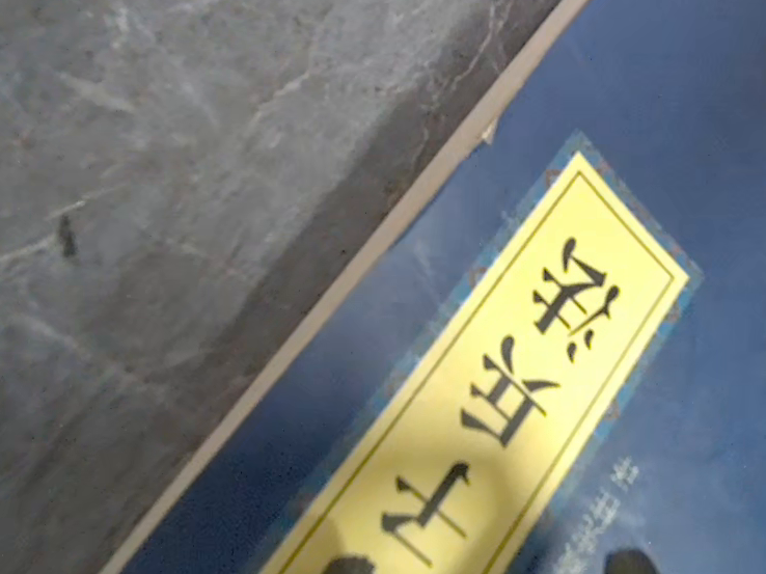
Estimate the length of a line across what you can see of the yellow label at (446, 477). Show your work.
True span ≈ 3.0 cm
Opposite edges: (371, 427), (529, 533)
Span in pixels = √((529 - 371)² + (533 - 427)²) = 190 px
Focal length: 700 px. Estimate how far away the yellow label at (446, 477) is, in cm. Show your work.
Depth = focal length · true span / span in pixels = 700 · 3.0 / 190 = 11.1 cm
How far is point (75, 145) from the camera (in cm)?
10.2
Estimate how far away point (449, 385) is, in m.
0.10
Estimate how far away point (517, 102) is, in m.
0.12
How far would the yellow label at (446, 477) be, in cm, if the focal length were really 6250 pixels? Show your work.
Depth = focal length · true span / span in pixels = 6250 · 3.0 / 190 = 98.7 cm
